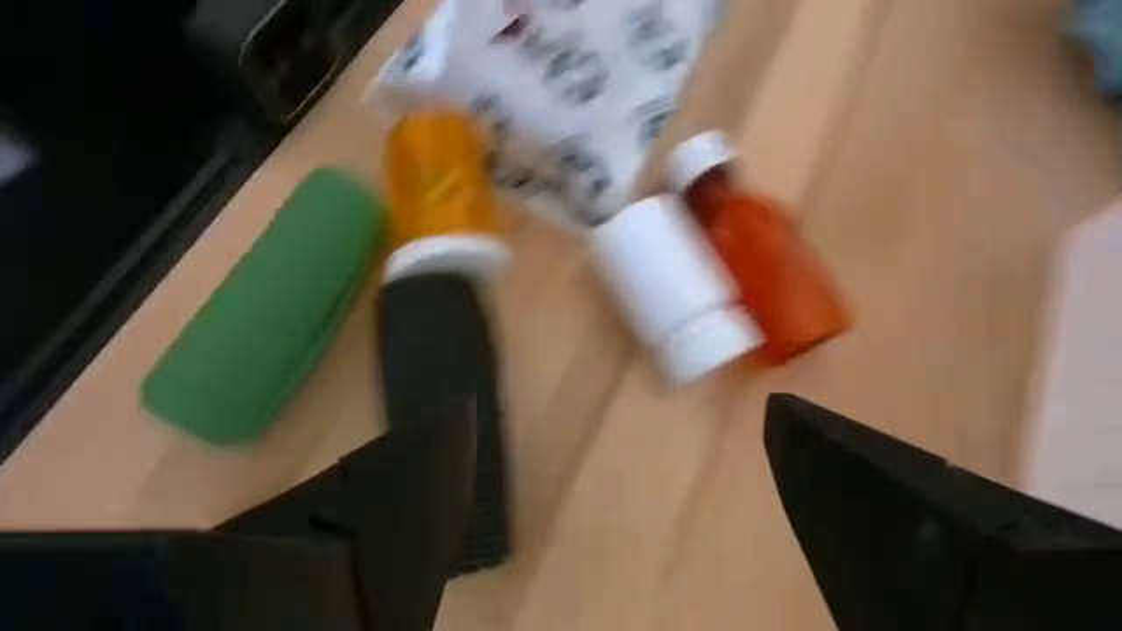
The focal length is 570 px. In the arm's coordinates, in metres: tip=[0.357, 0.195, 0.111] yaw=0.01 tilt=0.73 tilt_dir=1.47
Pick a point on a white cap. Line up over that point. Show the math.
White cap: at (707, 151)
Where the gripper would land: (557, 478)
Gap right in the image: about 0.059 m
Gap up in the image: about 0.133 m
Image right, in the arm's axes = (cos(yaw), sin(yaw)) = (cos(0.01), sin(0.01)) = (1.000, 0.010)
Image up, in the arm's axes = (-sin(yaw), cos(yaw)) = (-0.010, 1.000)
Move = gap right * image right + gap up * image up = 0.059 * (1.000, 0.010) + 0.133 * (-0.010, 1.000) = (0.058, 0.134) m
Goal = tip + move = (0.357, 0.195) + (0.058, 0.134) = (0.415, 0.329) m
Length of the move = sqrt(0.058^2 + 0.134^2) = 0.146 m
Lined up before the move (within 0.02 m)? 0.146 >= 0.02, so no
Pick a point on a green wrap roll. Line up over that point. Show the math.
Green wrap roll: at (228, 375)
Where the gripper would land: (557, 478)
Gap right in the image: about -0.114 m
Gap up in the image: about 0.027 m
Image right, in the arm's axes = (cos(yaw), sin(yaw)) = (cos(0.01), sin(0.01)) = (1.000, 0.010)
Image up, in the arm's axes = (-sin(yaw), cos(yaw)) = (-0.010, 1.000)
Move = gap right * image right + gap up * image up = -0.114 * (1.000, 0.010) + 0.027 * (-0.010, 1.000) = (-0.114, 0.026) m
Goal = tip + move = (0.357, 0.195) + (-0.114, 0.026) = (0.243, 0.221) m
Length of the move = sqrt((-0.114)^2 + 0.026^2) = 0.117 m
Lined up before the move (within 0.02 m)? 0.117 >= 0.02, so no
